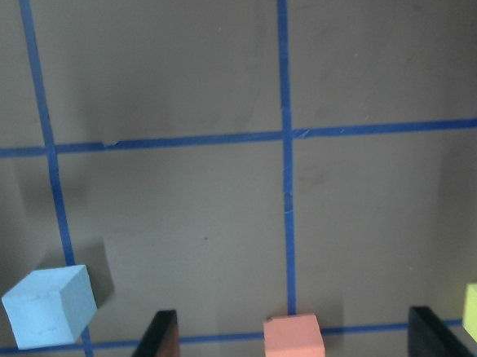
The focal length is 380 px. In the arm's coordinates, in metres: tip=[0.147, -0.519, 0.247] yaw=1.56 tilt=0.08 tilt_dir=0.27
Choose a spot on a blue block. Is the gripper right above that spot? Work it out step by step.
Blue block: at (50, 306)
Where the gripper would land: (268, 189)
Offset right in the picture ≈ -0.215 m
Offset up in the picture ≈ -0.096 m
Picture right, in the arm's axes = (cos(yaw), sin(yaw)) = (cos(1.56), sin(1.56)) = (0.011, 1.000)
Picture up, in the arm's axes = (-sin(yaw), cos(yaw)) = (-1.000, 0.011)
Move = offset right × picture right + offset up × picture up = -0.215 × (0.011, 1.000) + (-0.096) × (-1.000, 0.011) = (0.094, -0.216) m
Target = tip + move = (0.147, -0.519) + (0.094, -0.216) = (0.241, -0.735) m
Length of the move = √(0.094² + (-0.216)²) = 0.236 m
Lined up (within 0.02 m)? 0.236 ≥ 0.02, so no
